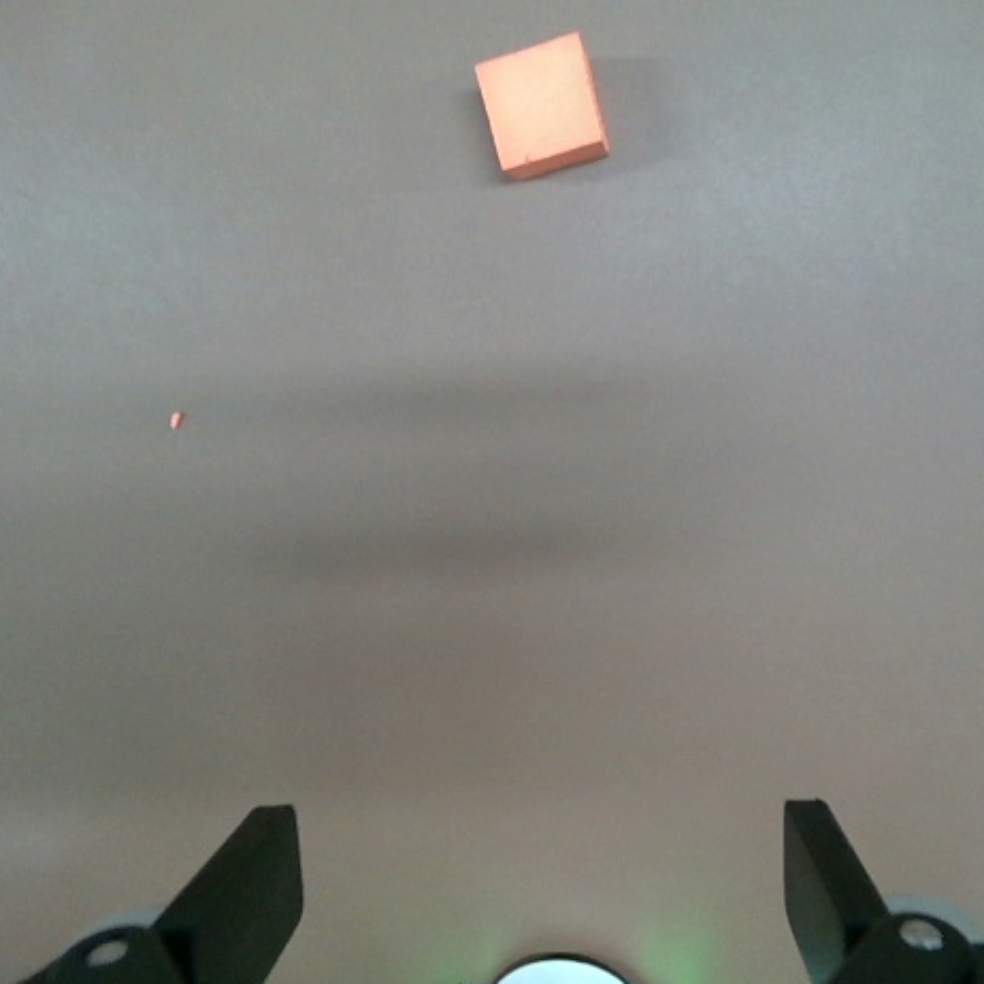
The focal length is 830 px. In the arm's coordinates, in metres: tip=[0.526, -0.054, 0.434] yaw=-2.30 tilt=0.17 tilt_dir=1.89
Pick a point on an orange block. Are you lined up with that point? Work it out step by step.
Orange block: pixel (537, 90)
Going straight down, the gripper lands at: (628, 439)
Gap right in the image ~ -0.052 m
Gap up in the image ~ 0.214 m
Image right, in the arm's axes = (cos(yaw), sin(yaw)) = (cos(-2.30), sin(-2.30)) = (-0.666, -0.746)
Image up, in the arm's axes = (-sin(yaw), cos(yaw)) = (0.746, -0.666)
Move = gap right * image right + gap up * image up = -0.052 * (-0.666, -0.746) + 0.214 * (0.746, -0.666) = (0.194, -0.104) m
Target = tip + move = (0.526, -0.054) + (0.194, -0.104) = (0.720, -0.158) m
Distance to move = sqrt(0.194**2 + (-0.104)**2) = 0.220 m
Lined up (within 0.02 m)? 0.220 >= 0.02, so no
